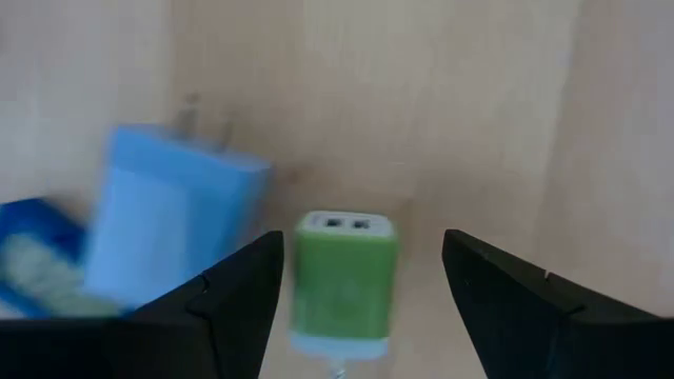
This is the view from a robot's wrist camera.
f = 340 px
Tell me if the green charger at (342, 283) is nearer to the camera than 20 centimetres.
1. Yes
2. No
1.

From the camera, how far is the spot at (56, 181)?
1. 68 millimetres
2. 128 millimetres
2.

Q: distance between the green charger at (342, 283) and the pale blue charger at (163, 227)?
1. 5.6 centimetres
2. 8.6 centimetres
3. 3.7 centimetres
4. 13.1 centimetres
1.

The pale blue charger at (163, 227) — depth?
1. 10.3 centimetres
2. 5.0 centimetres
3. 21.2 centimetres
1.

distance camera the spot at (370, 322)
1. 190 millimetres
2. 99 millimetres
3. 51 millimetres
2.

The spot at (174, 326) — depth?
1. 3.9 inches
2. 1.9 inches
2.

